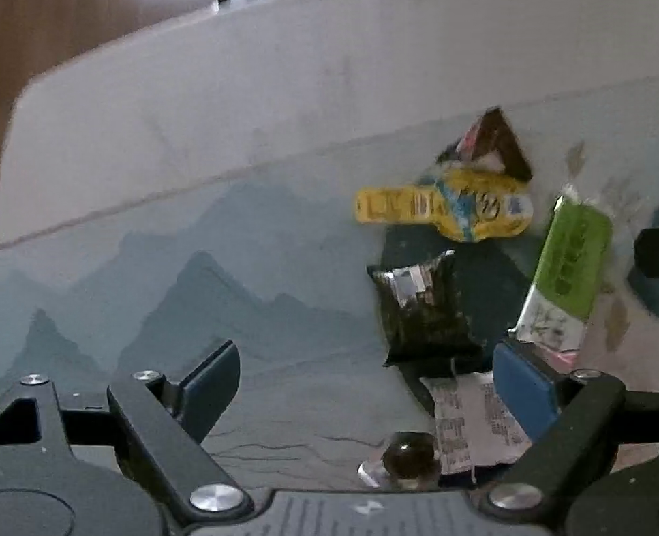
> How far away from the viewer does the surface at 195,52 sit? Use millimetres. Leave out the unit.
418
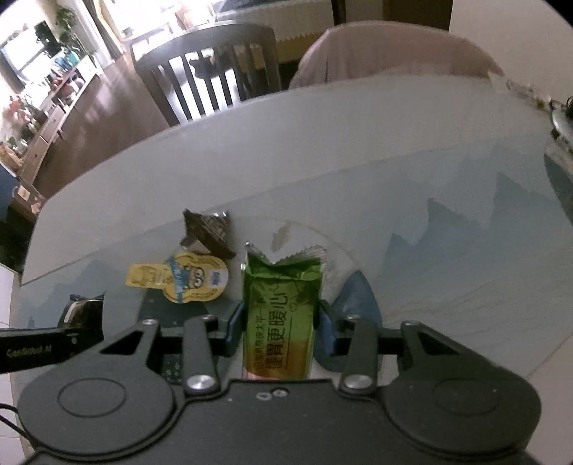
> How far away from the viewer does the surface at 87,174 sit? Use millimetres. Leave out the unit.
382
